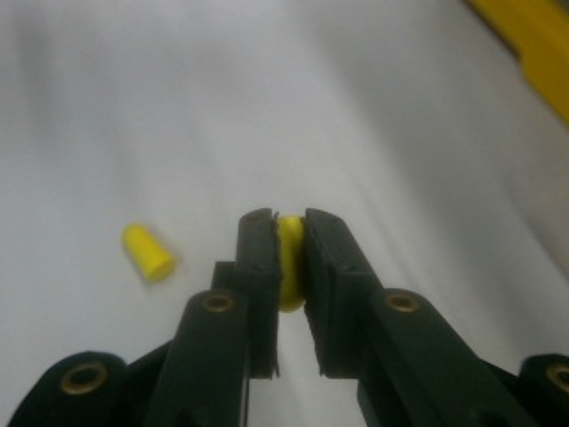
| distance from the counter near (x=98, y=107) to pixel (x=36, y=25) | 7.3cm |
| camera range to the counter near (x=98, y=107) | 18.2cm |
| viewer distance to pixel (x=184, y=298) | 14.6cm |
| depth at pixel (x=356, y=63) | 20.4cm |
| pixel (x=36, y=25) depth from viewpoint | 20.2cm |
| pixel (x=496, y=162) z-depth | 18.1cm |
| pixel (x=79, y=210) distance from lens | 15.8cm |
